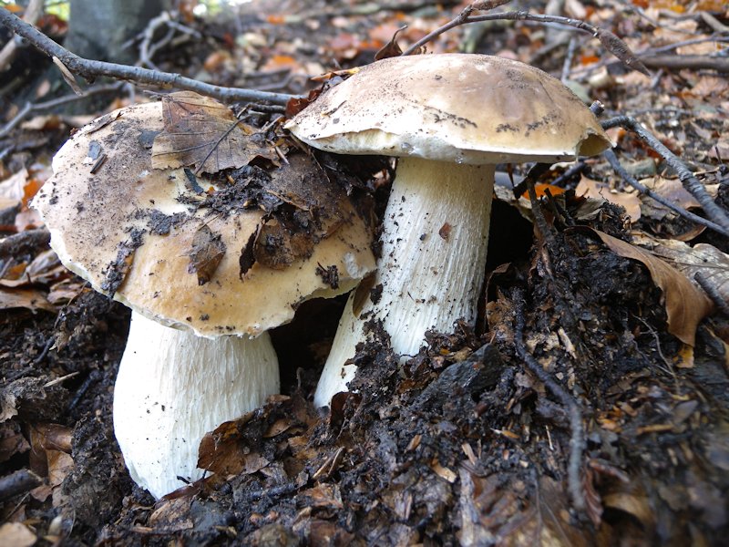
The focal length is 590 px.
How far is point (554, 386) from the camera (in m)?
0.283
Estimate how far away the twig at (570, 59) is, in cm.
85.0
